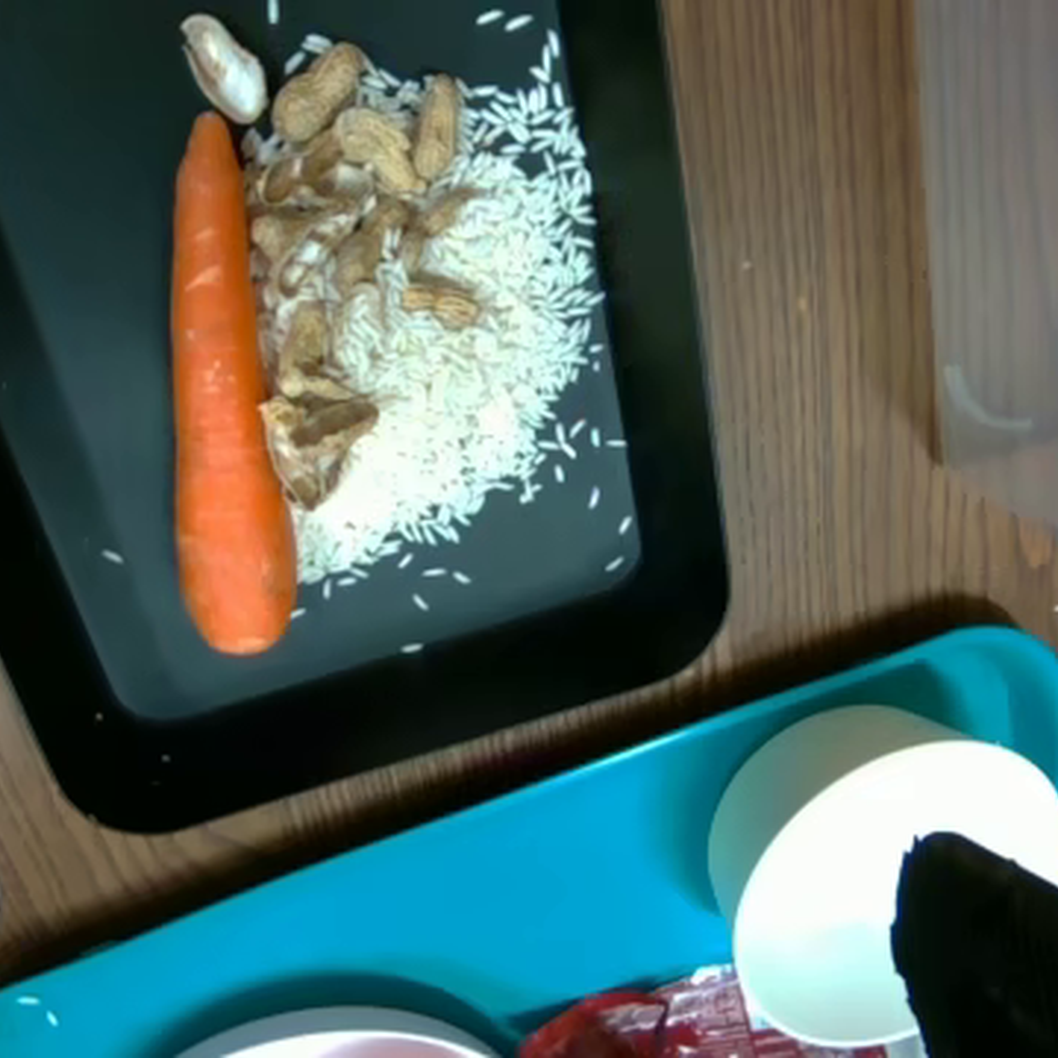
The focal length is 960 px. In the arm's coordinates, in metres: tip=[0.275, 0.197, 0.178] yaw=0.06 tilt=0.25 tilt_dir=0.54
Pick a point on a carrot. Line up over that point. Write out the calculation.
Carrot: pixel (230, 504)
Going straight down, the gripper lands at: (307, 456)
Offset right in the image ≈ -0.020 m
Offset up in the image ≈ -0.011 m
Image right, in the arm's axes = (cos(yaw), sin(yaw)) = (cos(0.06), sin(0.06)) = (0.998, 0.060)
Image up, in the arm's axes = (-sin(yaw), cos(yaw)) = (-0.060, 0.998)
Move = offset right · image right + offset up · image up = -0.020 · (0.998, 0.060) + (-0.011) · (-0.060, 0.998) = (-0.019, -0.012) m
Target = tip + move = (0.275, 0.197) + (-0.019, -0.012) = (0.256, 0.185) m
Distance to move = √((-0.019)² + (-0.012)²) = 0.022 m
Lined up already (within 0.02 m)? 0.022 ≥ 0.02, so no
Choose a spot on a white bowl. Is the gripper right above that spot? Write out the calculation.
White bowl: pixel (871, 780)
Going straight down, the gripper lands at: (307, 456)
Offset right in the image ≈ 0.167 m
Offset up in the image ≈ -0.106 m
Image right, in the arm's axes = (cos(yaw), sin(yaw)) = (cos(0.06), sin(0.06)) = (0.998, 0.060)
Image up, in the arm's axes = (-sin(yaw), cos(yaw)) = (-0.060, 0.998)
Move = offset right · image right + offset up · image up = 0.167 · (0.998, 0.060) + (-0.106) · (-0.060, 0.998) = (0.173, -0.096) m
Target = tip + move = (0.275, 0.197) + (0.173, -0.096) = (0.448, 0.101) m
Distance to move = √(0.173² + (-0.096)²) = 0.198 m
Lined up (within 0.02 m)? 0.198 ≥ 0.02, so no
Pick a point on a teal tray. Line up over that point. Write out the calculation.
Teal tray: pixel (524, 906)
Going straight down, the gripper lands at: (307, 456)
Offset right in the image ≈ 0.072 m
Offset up in the image ≈ -0.177 m
Image right, in the arm's axes = (cos(yaw), sin(yaw)) = (cos(0.06), sin(0.06)) = (0.998, 0.060)
Image up, in the arm's axes = (-sin(yaw), cos(yaw)) = (-0.060, 0.998)
Move = offset right · image right + offset up · image up = 0.072 · (0.998, 0.060) + (-0.177) · (-0.060, 0.998) = (0.082, -0.172) m
Target = tip + move = (0.275, 0.197) + (0.082, -0.172) = (0.357, 0.025) m
Distance to move = √(0.082² + (-0.172)²) = 0.191 m
Lined up already (within 0.02 m)? 0.191 ≥ 0.02, so no
